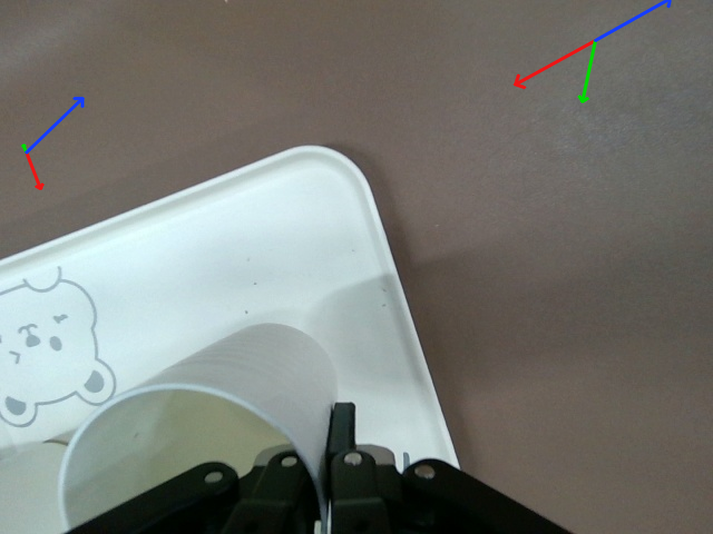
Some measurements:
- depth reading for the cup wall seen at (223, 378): 0.115 metres
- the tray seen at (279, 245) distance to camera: 0.237 metres
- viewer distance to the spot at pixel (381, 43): 0.217 metres
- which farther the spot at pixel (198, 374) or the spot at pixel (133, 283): The spot at pixel (133, 283)
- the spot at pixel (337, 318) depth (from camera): 0.238 metres
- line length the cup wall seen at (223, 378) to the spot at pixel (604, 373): 0.196 metres
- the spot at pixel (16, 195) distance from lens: 0.263 metres
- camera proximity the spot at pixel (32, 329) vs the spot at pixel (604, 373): The spot at pixel (604, 373)
